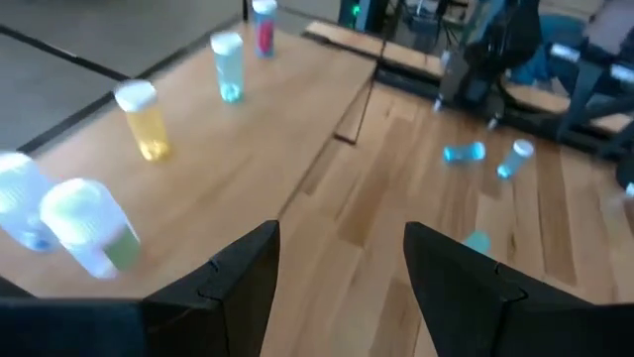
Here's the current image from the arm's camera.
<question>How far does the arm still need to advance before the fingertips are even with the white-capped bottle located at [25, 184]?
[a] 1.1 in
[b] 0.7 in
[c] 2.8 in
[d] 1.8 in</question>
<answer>[c] 2.8 in</answer>
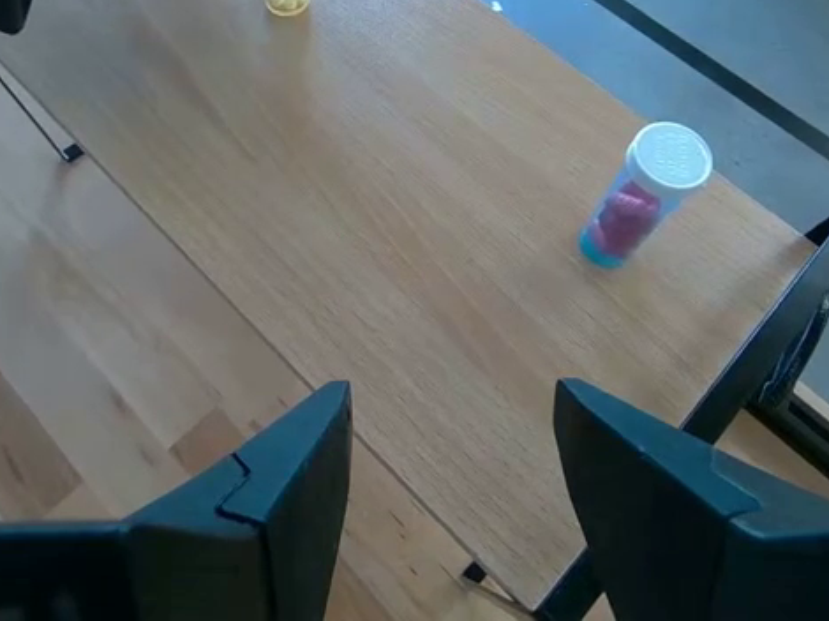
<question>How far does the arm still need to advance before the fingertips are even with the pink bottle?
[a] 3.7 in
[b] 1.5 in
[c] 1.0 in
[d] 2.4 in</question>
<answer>[a] 3.7 in</answer>
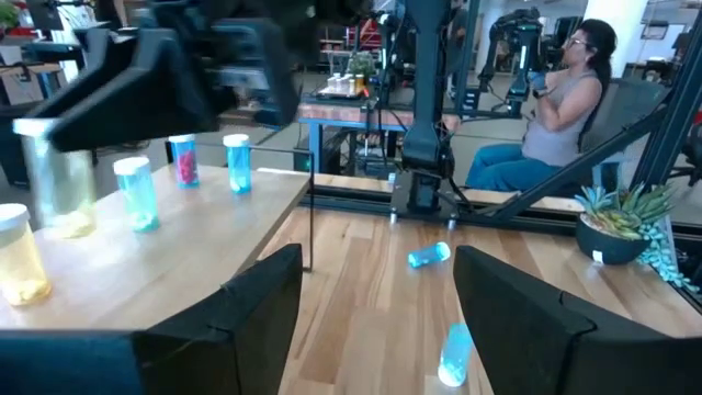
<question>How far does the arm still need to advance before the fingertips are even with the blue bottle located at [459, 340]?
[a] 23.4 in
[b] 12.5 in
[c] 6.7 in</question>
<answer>[c] 6.7 in</answer>
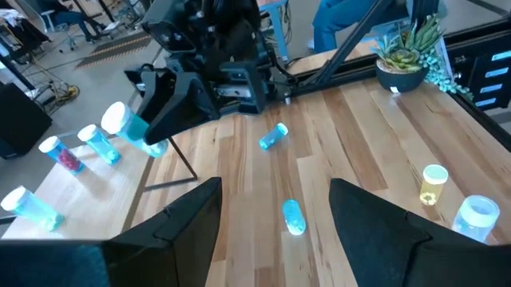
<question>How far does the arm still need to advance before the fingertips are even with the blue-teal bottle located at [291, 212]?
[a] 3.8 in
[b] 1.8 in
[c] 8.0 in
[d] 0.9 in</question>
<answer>[c] 8.0 in</answer>
